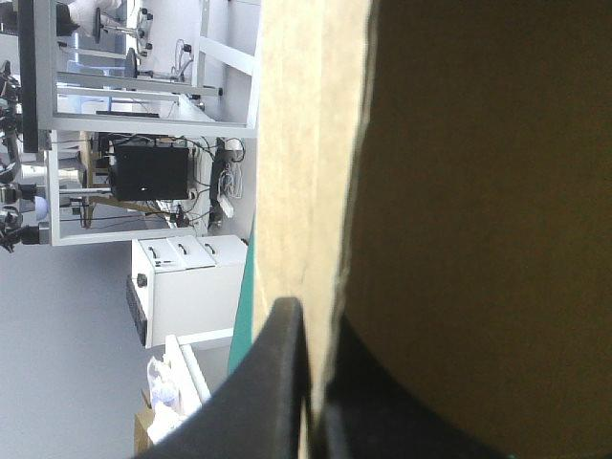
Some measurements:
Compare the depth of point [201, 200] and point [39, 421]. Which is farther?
point [201, 200]
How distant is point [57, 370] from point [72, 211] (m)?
1.01
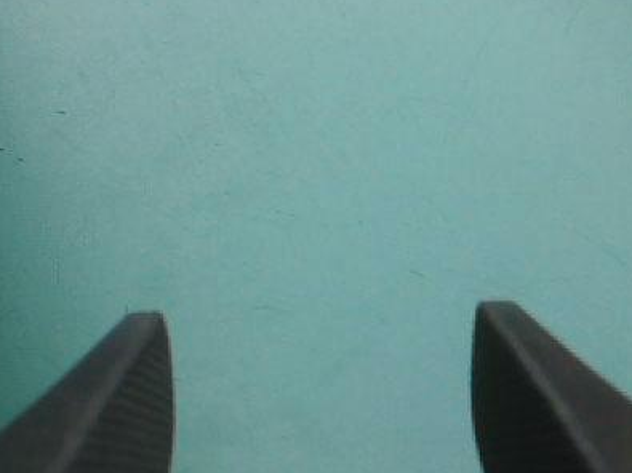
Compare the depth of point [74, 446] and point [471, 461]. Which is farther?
point [471, 461]
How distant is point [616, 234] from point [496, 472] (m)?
0.23
